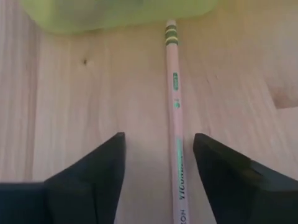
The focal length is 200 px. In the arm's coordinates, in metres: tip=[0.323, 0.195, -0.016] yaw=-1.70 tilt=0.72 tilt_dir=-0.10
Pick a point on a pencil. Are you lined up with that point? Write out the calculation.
Pencil: at (176, 118)
Going straight down, the gripper lands at: (161, 145)
Offset right in the image ≈ 0.008 m
Offset up in the image ≈ 0.014 m
Image right, in the arm's axes = (cos(yaw), sin(yaw)) = (cos(-1.70), sin(-1.70)) = (-0.129, -0.992)
Image up, in the arm's axes = (-sin(yaw), cos(yaw)) = (0.992, -0.129)
Move = offset right × image right + offset up × image up = 0.008 × (-0.129, -0.992) + 0.014 × (0.992, -0.129) = (0.013, -0.010) m
New position = tip + move = (0.323, 0.195) + (0.013, -0.010) = (0.336, 0.185) m
Distance to move = √(0.013² + (-0.010)²) = 0.016 m
Lined up (within 0.02 m)? 0.016 < 0.02, so yes
